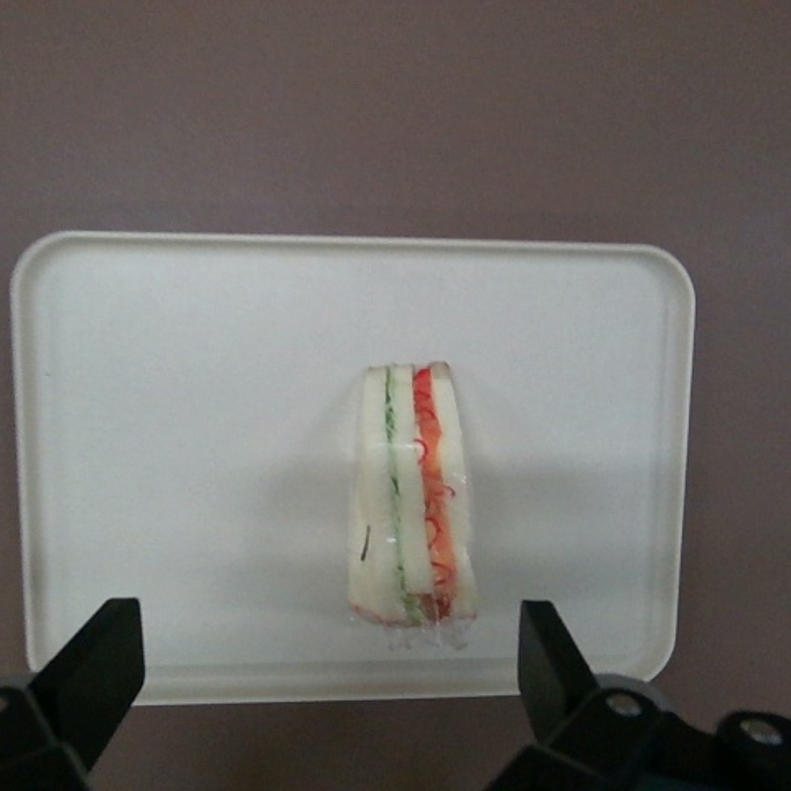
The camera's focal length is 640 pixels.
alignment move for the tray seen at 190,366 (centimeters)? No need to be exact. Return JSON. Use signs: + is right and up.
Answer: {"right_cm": -9, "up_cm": 4}
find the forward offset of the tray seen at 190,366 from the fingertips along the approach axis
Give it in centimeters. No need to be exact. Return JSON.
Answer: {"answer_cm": 20}
